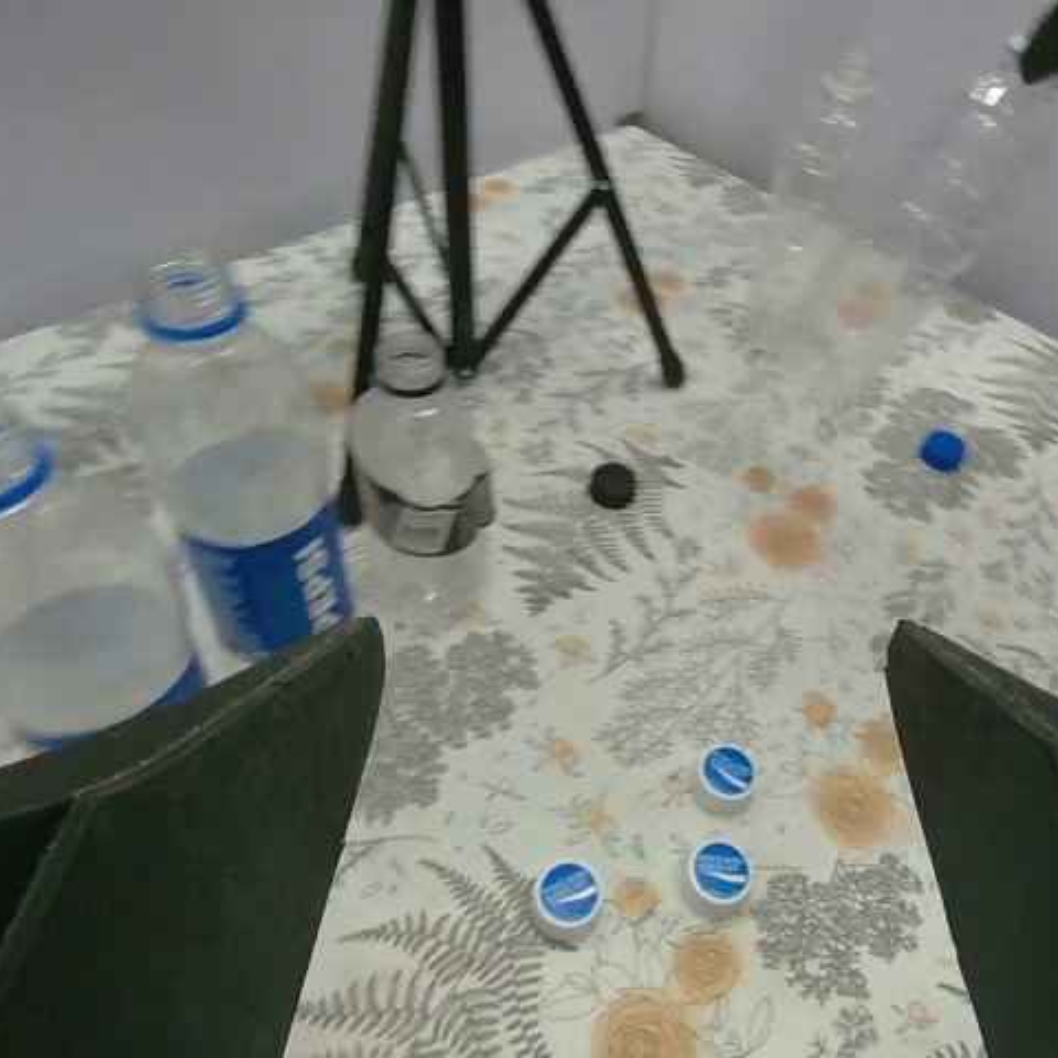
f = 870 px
camera to the small blue cap seen at [942, 450] distance pls
A) 23.4 inches
B) 112.8 inches
C) 66.7 inches
D) 39.5 inches
A

Does the white bottle cap seen at [565, 909] surpass 3 inches in width?
A) No
B) Yes
A

Measure the straight-line distance from the small blue cap seen at [942, 450] to the white bottle cap seen at [565, 909].
A) 15.7 inches
B) 41.9 inches
C) 25.6 inches
A

How far into the scene is the black cap seen at [613, 483], counting from the camera?
A) 13.3 inches
B) 8.4 inches
C) 20.9 inches
C

